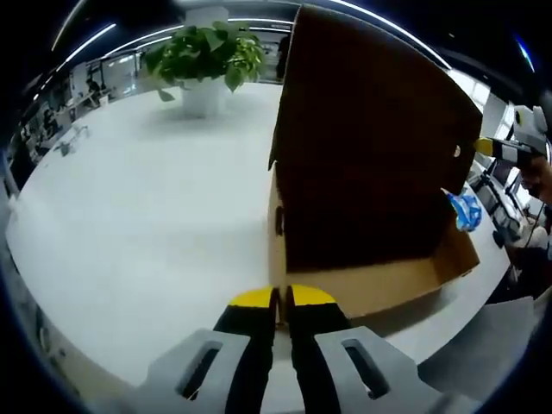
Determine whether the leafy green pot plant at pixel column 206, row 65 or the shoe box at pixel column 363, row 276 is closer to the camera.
The shoe box

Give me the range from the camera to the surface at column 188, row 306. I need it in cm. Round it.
16 cm

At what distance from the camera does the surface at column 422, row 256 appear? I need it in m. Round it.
0.22 m

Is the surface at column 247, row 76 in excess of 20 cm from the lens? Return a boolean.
True

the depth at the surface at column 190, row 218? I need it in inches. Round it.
9 in

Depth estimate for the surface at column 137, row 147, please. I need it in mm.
333 mm

